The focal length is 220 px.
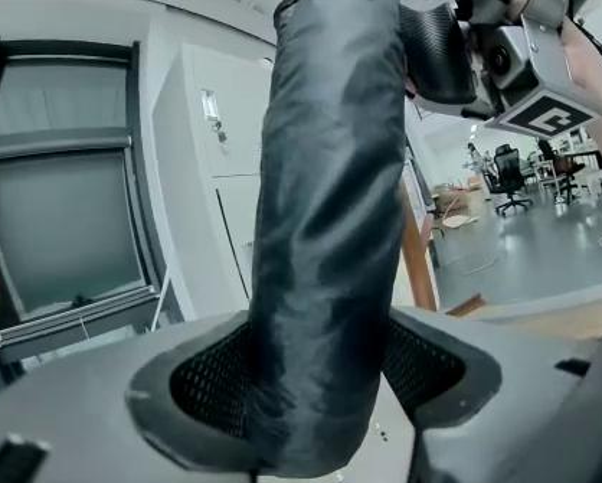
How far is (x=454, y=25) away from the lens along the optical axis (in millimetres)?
82

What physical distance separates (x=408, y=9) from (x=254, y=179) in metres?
0.552

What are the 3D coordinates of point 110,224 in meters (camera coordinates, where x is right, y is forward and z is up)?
(-0.997, 0.944, 0.053)

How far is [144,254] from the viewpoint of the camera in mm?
943

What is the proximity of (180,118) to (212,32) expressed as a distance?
3.835ft

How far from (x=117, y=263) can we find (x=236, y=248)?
0.956 meters

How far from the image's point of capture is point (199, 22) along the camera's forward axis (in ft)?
3.031

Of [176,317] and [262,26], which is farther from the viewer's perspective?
[262,26]

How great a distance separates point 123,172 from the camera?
3.084 ft

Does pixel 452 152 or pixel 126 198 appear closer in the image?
pixel 126 198

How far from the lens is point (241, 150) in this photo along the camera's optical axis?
57.4 centimetres

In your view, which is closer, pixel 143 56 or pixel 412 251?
pixel 412 251

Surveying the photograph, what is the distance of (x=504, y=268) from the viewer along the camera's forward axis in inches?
61.60

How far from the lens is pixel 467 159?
485.4cm

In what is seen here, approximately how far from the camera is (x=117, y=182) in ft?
3.061

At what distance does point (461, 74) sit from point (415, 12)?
53 mm

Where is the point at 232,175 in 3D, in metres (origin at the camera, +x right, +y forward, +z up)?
(-0.184, 0.549, 0.173)
